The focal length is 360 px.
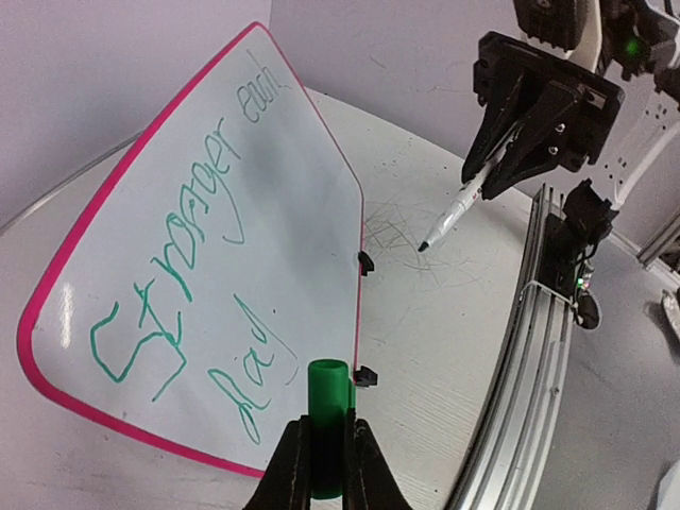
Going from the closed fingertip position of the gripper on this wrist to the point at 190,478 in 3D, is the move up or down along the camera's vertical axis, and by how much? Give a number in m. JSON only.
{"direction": "down", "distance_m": 0.172}

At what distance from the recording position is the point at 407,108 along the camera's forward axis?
74.8 cm

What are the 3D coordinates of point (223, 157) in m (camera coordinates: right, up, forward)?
(-0.077, 0.064, 0.245)

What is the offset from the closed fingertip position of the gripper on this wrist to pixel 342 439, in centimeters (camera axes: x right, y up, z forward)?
(0.3, 0.3, -0.9)

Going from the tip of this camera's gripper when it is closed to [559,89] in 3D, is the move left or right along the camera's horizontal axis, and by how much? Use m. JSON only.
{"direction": "right", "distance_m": 0.124}

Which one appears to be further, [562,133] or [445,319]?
[445,319]

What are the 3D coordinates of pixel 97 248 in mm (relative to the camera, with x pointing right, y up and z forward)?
(-104, 0, 138)

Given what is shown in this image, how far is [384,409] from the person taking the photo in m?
0.365

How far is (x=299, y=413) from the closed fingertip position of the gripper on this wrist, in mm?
174

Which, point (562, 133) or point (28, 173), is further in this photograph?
point (28, 173)

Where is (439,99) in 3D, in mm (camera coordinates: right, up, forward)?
(228, 313, 695)

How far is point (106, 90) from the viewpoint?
0.506 metres

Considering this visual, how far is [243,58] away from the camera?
0.994ft

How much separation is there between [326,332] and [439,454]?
191 millimetres

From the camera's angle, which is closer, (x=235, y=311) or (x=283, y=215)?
(x=235, y=311)

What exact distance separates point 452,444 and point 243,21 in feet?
2.893

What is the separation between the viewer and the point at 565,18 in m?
0.122

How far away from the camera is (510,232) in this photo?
593 mm

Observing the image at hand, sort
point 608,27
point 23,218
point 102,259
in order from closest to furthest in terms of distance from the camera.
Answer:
point 102,259, point 608,27, point 23,218

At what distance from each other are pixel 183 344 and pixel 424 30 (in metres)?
0.710

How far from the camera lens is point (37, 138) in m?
0.430

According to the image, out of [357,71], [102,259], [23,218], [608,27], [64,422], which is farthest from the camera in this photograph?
[357,71]

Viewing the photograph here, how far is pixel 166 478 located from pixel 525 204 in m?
0.742

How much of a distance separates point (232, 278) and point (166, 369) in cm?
8.0

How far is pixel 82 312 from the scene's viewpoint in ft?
0.403

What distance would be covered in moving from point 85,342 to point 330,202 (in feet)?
1.045

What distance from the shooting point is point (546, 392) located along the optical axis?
1.261 ft
